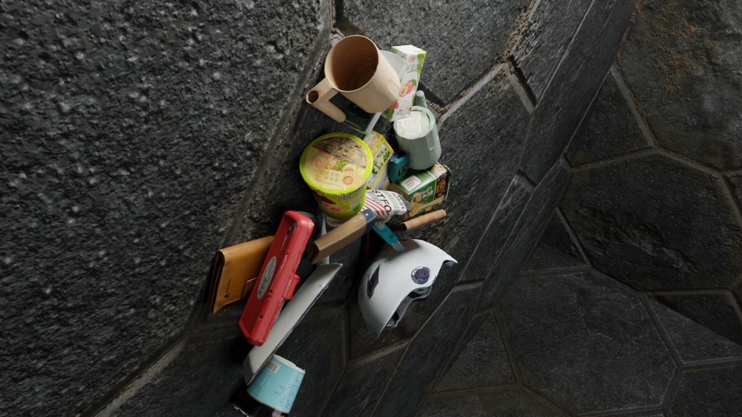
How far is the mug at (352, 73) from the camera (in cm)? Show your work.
Edges: (372, 41), (326, 115)
Actual size ≈ 13.0 cm
Apparent size = √((372 - 326)² + (115 - 41)²) = 87 px
Focal length ≈ 530 px
Depth = focal length × actual size / apparent size = 530 × 13.0 / 87 = 79.2 cm
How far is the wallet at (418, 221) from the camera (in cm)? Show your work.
Edges: (392, 230), (446, 212)
Actual size ≈ 12.2 cm
Apparent size = √((446 - 392)² + (230 - 212)²) = 57 px
Depth = focal length × actual size / apparent size = 530 × 12.2 / 57 = 113.4 cm
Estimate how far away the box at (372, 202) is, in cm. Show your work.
Edges: (327, 216), (410, 211)
Actual size ≈ 15.5 cm
Apparent size = √((410 - 327)² + (216 - 211)²) = 83 px
Depth = focal length × actual size / apparent size = 530 × 15.5 / 83 = 99.0 cm
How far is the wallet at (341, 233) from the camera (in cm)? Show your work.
Edges: (306, 258), (375, 215)
Actual size ≈ 13.3 cm
Apparent size = √((375 - 306)² + (258 - 215)²) = 81 px
Depth = focal length × actual size / apparent size = 530 × 13.3 / 81 = 87.0 cm
